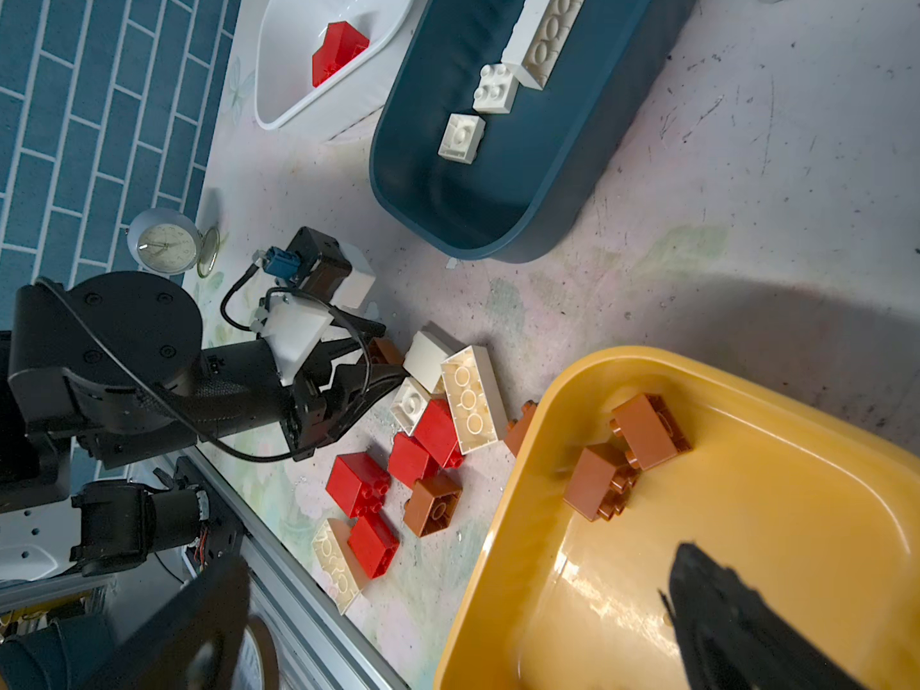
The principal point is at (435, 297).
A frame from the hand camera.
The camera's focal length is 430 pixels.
Output the position of the small white square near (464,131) relative to the camera: x, y, z in centimeters, axes x right, y down, z forward.
(1.1, -14.1, 33.9)
